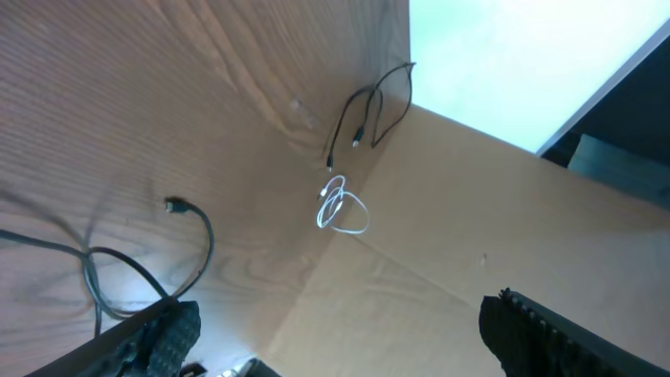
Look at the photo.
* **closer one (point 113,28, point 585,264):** point 113,28
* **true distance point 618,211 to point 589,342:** 0.968 meters
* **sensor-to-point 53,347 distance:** 0.295 meters
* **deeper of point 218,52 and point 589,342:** point 218,52
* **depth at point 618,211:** 0.804 meters
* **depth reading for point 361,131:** 0.715 meters
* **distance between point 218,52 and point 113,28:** 0.092 meters
